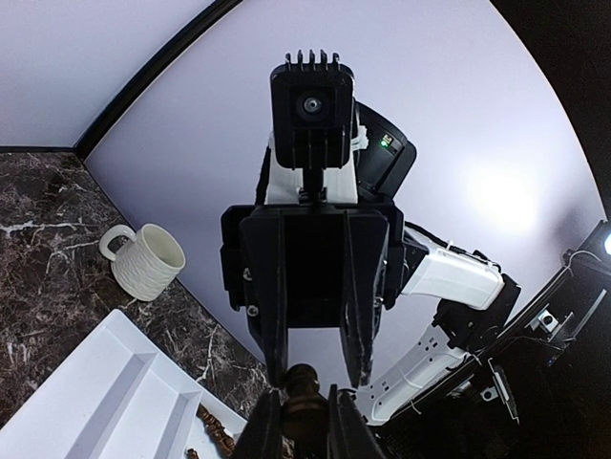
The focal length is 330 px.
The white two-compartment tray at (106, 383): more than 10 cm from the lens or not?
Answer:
yes
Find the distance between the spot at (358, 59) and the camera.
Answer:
It's about 60.0 cm away.
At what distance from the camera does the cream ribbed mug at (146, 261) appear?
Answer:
Approximately 44.3 cm.
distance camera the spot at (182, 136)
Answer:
Roughly 63.8 cm.
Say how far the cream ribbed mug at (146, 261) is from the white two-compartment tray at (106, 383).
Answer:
Just about 19.0 cm.
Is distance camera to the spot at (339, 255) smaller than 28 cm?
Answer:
yes
